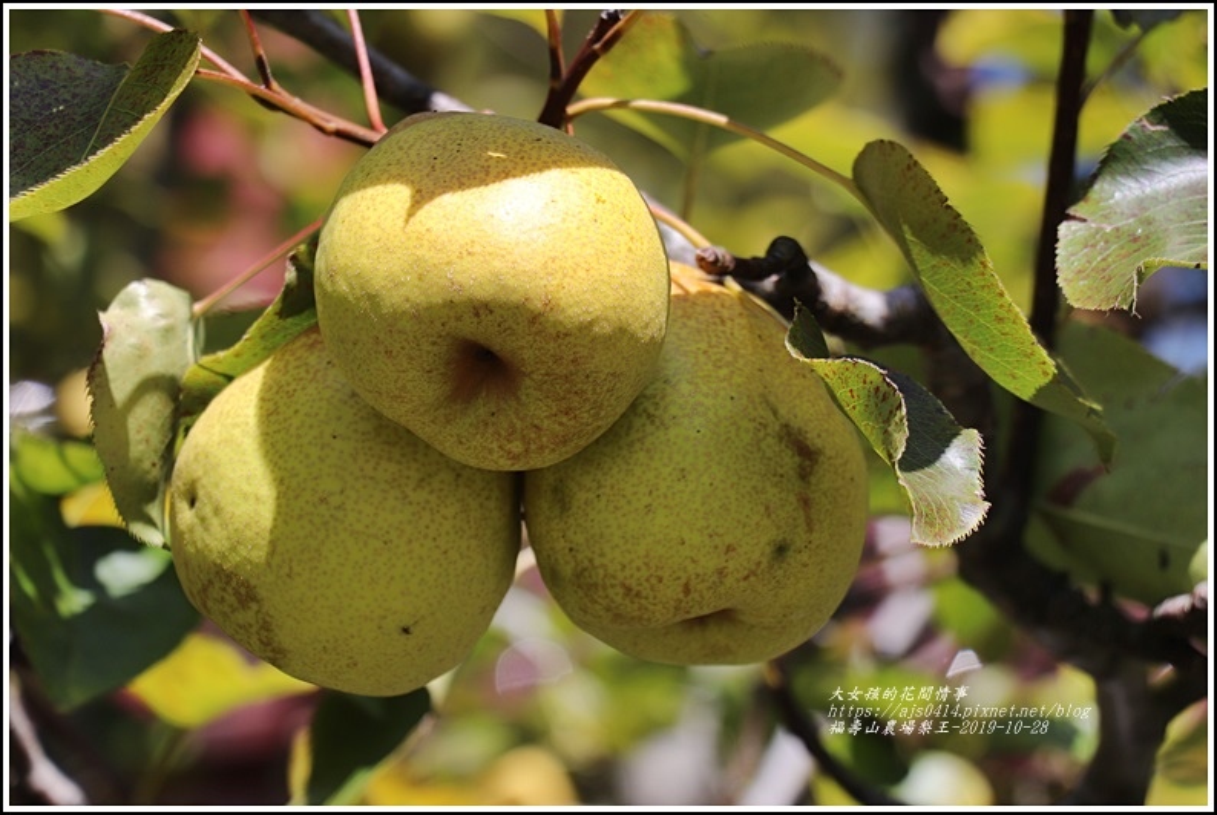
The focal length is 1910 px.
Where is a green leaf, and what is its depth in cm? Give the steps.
Pixel: (967, 285)
Endpoints: (863, 150), (1105, 460)
Size in the image = sqrt((1105 - 863)^2 + (460 - 150)^2) = 393 px
Actual size: about 9.1 cm
Depth = focal length * actual size / size in the image = 1910 * 9.1 / 393 = 44.2 cm
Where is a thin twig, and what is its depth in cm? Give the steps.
Pixel: (711, 121)
Endpoints: (574, 103), (865, 198)
Size in the image = sqrt((865 - 574)^2 + (198 - 103)^2) = 306 px
Actual size: about 7.8 cm
Depth = focal length * actual size / size in the image = 1910 * 7.8 / 306 = 48.7 cm
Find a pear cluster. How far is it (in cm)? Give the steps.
Pixel: (512, 426)
Endpoints: (193, 426), (856, 438)
Size in the image = sqrt((856 - 193)^2 + (438 - 426)^2) = 663 px
Actual size: about 15.4 cm
Depth = focal length * actual size / size in the image = 1910 * 15.4 / 663 = 44.4 cm
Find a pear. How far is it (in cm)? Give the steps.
Pixel: (708, 497)
Endpoints: (641, 656), (779, 319)
Size in the image = sqrt((779 - 641)^2 + (656 - 319)^2) = 364 px
Actual size: about 8.6 cm
Depth = focal length * actual size / size in the image = 1910 * 8.6 / 364 = 45.1 cm
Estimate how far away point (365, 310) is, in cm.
41.1
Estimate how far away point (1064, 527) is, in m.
0.60
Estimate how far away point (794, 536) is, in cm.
44.8
